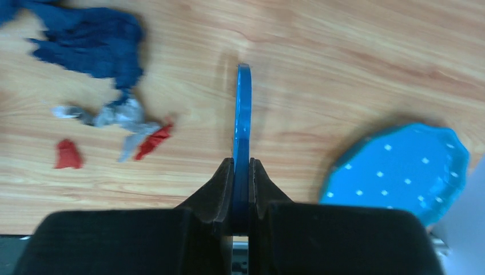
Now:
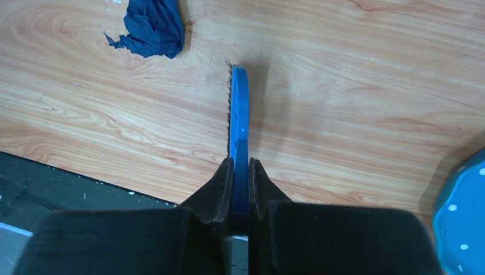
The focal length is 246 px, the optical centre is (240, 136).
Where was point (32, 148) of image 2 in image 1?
out of view
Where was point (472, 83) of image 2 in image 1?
[338, 101]
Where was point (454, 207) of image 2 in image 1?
[332, 194]
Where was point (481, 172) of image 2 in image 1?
[347, 167]
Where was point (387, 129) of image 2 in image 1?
[280, 142]
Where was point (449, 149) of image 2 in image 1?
[326, 152]
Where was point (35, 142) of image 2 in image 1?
out of view
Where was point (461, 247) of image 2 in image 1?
hidden
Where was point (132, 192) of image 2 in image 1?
[27, 236]
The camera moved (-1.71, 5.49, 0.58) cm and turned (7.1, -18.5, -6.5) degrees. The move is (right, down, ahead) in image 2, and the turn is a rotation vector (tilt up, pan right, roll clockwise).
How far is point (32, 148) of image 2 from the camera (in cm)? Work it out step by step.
Same point in image 1: out of view, so can't triangulate
Estimated depth ≈ 31.6 cm
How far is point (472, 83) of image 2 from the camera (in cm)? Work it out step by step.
Same point in image 1: (338, 101)
Lens distortion: small
Without the rotation = (338, 101) rotated by (-7.1, 18.5, 6.5) degrees = (449, 147)
Shift in y = 147 - 83 = 64 px
Pixels from centre = 147 - 136 = 11 px
Depth = (focal length × move down - pixels from centre × move ahead) / shift = (246 × 5.49 - 11 × 0.58) / 64 = (1350.54 - 6.38) / 64 = 1344.16 / 64 = 21.0 cm
